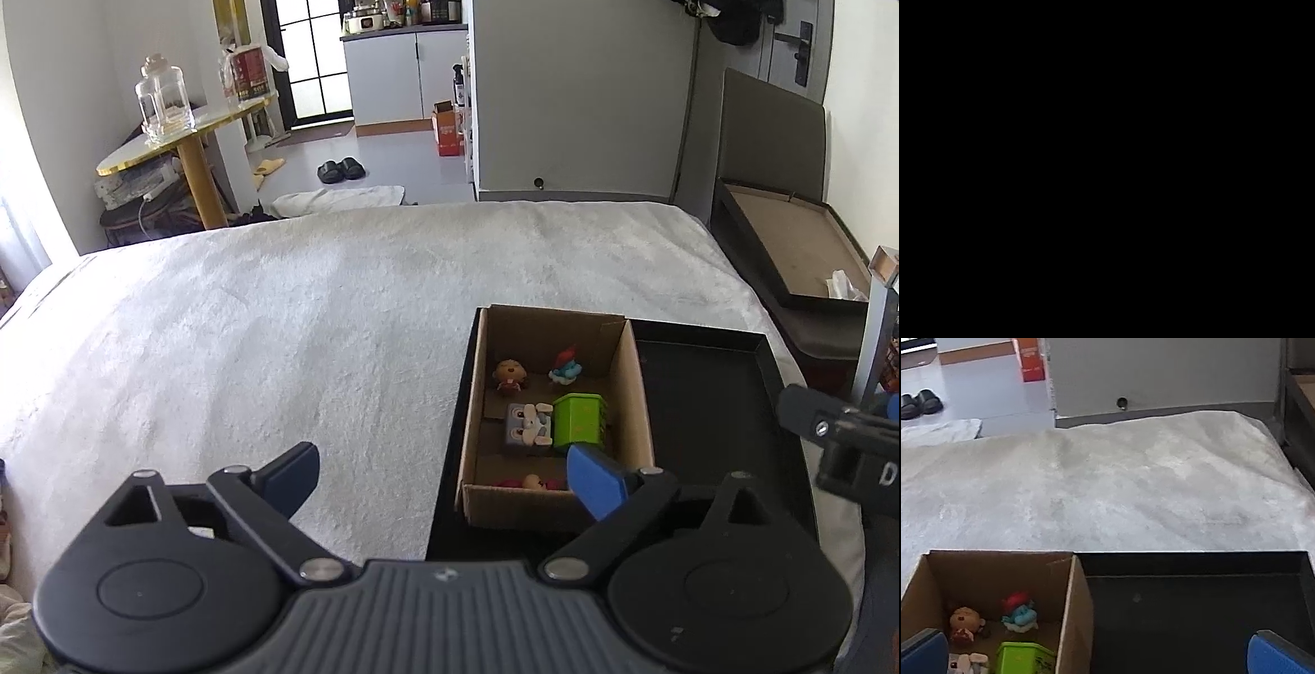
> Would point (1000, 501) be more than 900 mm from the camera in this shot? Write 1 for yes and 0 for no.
0
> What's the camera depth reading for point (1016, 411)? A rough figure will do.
2044 mm
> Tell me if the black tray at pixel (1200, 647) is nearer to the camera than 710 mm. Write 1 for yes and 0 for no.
1
